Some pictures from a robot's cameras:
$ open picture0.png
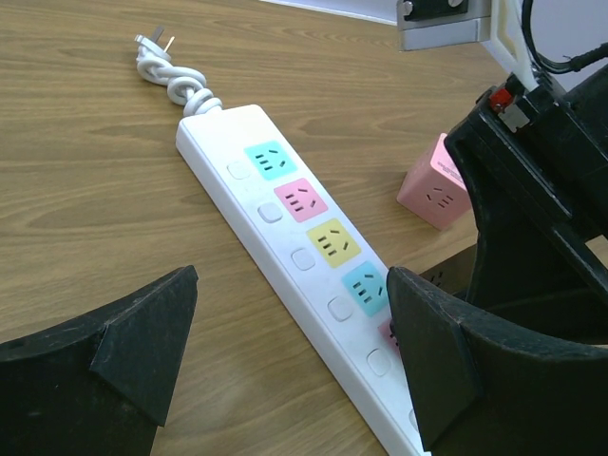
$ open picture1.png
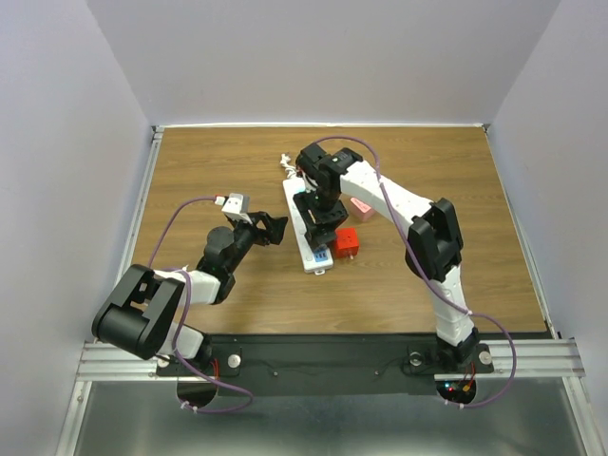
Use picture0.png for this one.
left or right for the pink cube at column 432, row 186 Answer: right
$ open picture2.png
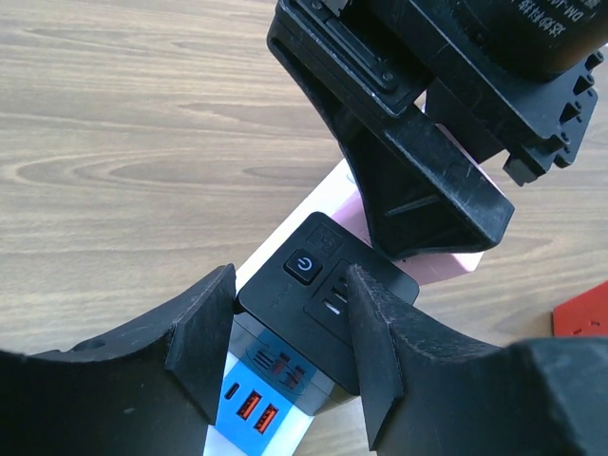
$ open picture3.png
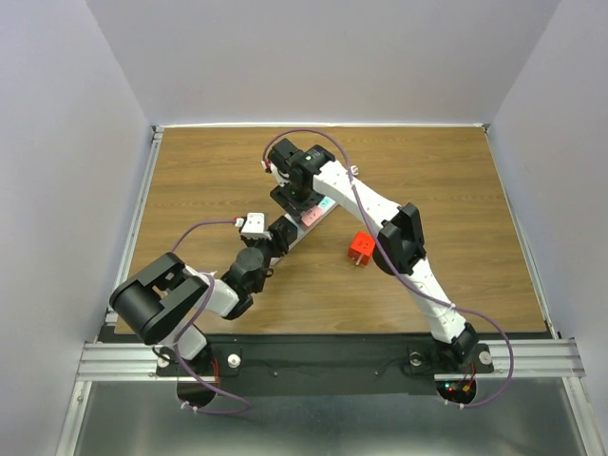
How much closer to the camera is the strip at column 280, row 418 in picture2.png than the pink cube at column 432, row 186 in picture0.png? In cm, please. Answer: 17.3 centimetres
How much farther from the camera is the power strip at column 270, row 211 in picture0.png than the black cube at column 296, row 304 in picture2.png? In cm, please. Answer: 12.6 centimetres
